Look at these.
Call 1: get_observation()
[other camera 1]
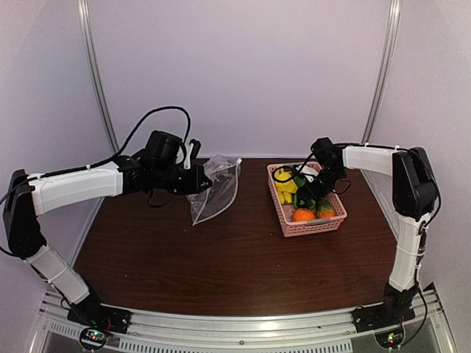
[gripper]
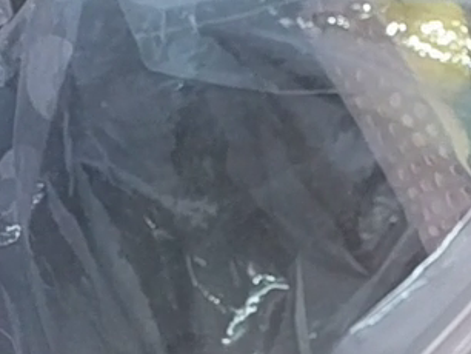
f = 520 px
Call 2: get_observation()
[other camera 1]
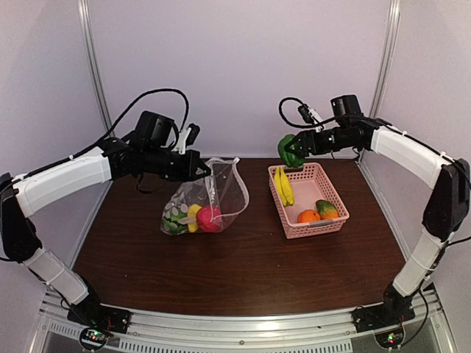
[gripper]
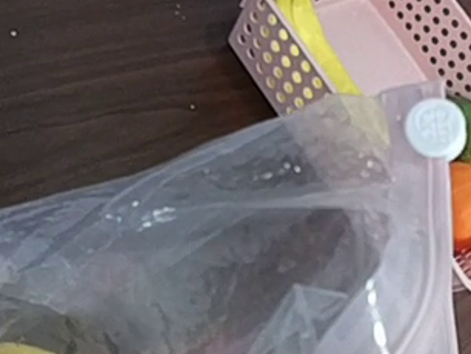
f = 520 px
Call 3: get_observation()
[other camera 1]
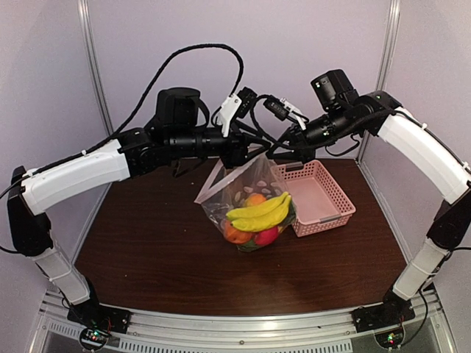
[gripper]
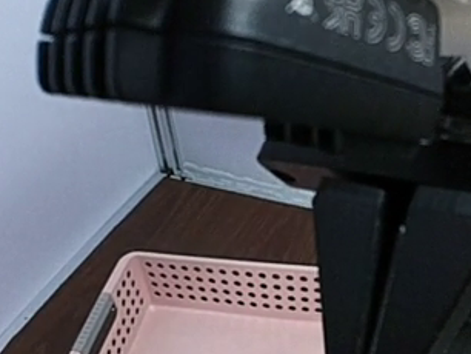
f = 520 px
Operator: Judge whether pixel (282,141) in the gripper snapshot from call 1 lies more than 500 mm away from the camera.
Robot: no
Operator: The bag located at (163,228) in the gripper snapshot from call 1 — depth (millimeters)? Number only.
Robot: 297
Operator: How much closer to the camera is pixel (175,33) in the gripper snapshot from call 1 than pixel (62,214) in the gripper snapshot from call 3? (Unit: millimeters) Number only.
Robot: 394
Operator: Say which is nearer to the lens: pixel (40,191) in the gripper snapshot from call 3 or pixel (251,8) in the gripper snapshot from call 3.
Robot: pixel (251,8) in the gripper snapshot from call 3
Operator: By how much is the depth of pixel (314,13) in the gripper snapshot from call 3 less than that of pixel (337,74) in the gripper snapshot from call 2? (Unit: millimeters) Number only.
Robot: 376
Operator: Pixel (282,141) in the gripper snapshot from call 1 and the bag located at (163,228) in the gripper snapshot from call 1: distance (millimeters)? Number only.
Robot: 86
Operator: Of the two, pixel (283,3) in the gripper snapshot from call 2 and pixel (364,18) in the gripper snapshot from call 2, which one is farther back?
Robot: pixel (364,18) in the gripper snapshot from call 2
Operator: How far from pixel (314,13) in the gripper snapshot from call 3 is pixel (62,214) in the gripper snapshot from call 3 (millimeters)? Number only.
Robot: 701
